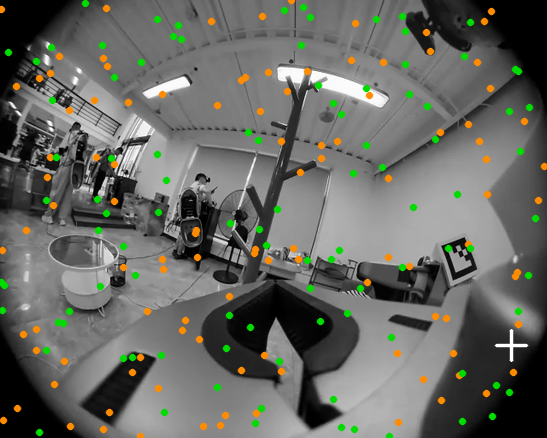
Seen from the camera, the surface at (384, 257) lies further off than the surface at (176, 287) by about 2.0 feet.
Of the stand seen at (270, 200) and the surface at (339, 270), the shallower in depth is the stand seen at (270, 200).
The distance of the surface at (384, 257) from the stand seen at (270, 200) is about 8.5 feet.
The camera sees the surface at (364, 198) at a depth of 7.9 feet.
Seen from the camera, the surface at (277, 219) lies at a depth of 8.9 feet.
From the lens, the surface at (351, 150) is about 7.3 feet away.
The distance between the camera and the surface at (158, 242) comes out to 7.1 feet.
